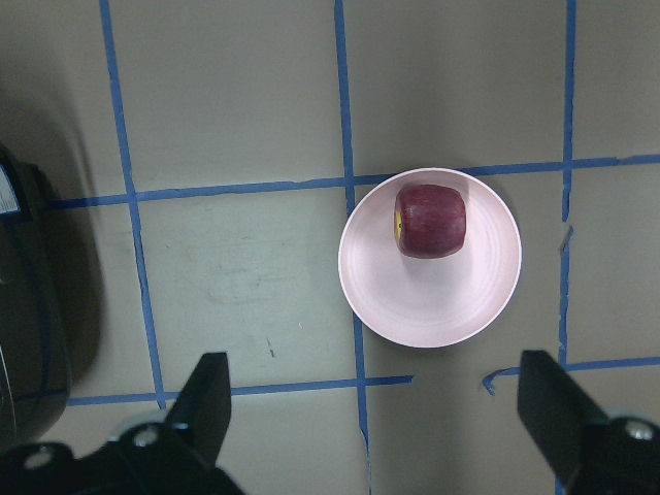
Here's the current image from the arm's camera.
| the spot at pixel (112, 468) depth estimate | 92 mm |
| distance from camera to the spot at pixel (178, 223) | 534 mm |
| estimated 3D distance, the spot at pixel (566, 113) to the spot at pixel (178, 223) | 438 mm |
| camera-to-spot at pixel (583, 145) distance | 524 mm |
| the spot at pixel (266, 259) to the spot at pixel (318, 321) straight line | 93 mm |
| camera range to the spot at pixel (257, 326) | 559 mm |
